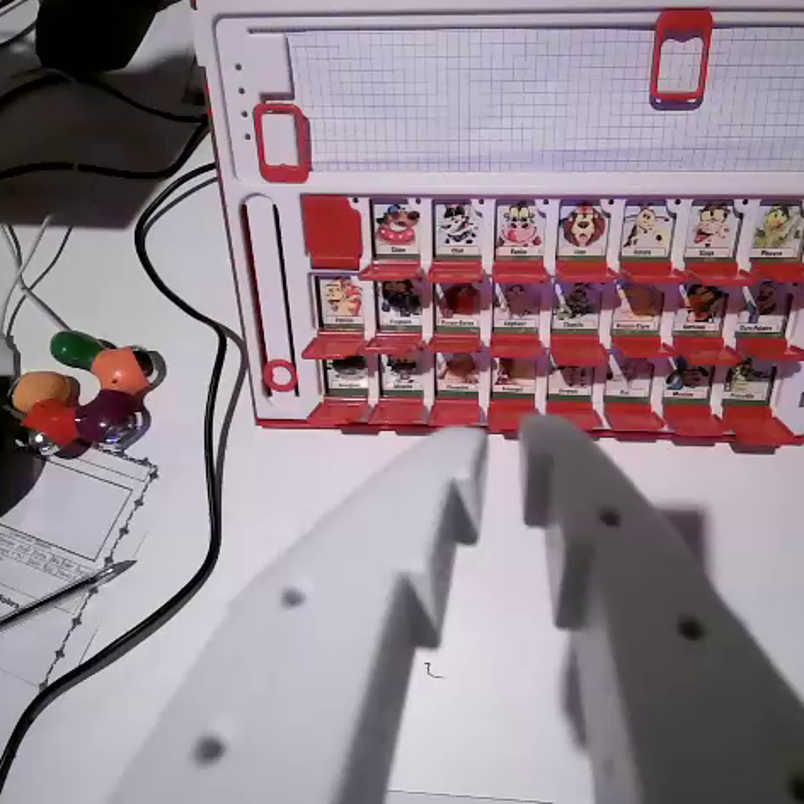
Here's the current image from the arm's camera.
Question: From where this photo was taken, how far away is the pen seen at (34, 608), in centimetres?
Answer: 31.2 centimetres

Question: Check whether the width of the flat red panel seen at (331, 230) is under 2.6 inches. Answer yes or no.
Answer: yes

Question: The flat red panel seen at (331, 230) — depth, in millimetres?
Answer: 293 millimetres

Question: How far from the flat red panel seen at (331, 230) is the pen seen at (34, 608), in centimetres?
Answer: 25.4 centimetres

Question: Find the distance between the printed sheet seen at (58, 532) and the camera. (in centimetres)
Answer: 32.8 centimetres

